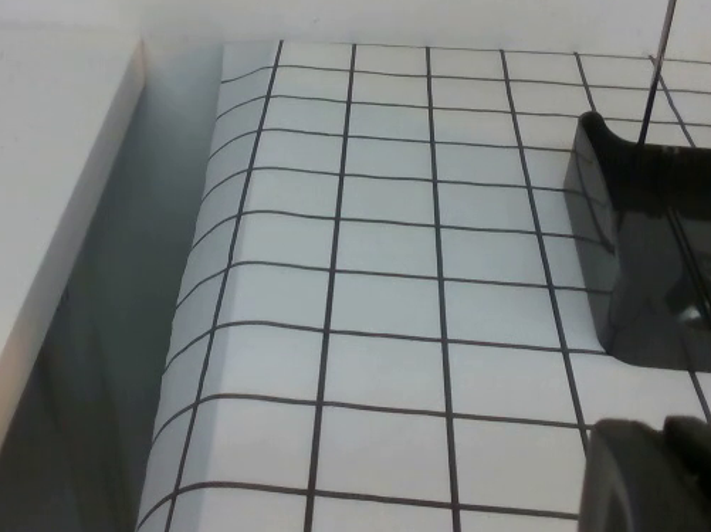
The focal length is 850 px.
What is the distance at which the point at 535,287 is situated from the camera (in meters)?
0.389

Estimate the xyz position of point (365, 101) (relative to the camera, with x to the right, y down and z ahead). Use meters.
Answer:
(0.006, -0.099, 0.517)

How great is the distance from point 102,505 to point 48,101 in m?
0.458

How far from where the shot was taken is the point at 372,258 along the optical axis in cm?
39.8

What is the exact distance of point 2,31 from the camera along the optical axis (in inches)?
22.27

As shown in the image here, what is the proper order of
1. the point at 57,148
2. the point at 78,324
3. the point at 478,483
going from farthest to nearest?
the point at 78,324, the point at 57,148, the point at 478,483

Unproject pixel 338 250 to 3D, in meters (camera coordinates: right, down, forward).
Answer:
(-0.008, -0.007, 0.401)

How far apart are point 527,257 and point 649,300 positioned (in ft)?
0.237

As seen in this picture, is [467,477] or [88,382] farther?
[88,382]

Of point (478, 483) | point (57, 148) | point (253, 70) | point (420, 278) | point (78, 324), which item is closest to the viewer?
point (478, 483)

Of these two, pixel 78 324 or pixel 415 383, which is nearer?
pixel 415 383

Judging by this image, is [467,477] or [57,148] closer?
[467,477]

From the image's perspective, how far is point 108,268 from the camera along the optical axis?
27.63 inches

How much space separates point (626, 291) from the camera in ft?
1.146

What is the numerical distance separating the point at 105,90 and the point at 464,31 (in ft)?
0.780

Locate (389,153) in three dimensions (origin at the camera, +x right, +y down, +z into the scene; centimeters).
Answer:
(1.9, -6.2, 47.1)

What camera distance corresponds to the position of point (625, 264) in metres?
0.361

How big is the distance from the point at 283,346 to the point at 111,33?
325mm

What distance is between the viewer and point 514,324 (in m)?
0.369

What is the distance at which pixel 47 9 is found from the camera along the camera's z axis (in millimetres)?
566

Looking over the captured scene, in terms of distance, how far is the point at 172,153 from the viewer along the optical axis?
0.634 meters

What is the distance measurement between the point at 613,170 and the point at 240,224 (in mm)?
193

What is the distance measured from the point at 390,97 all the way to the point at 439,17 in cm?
8.5
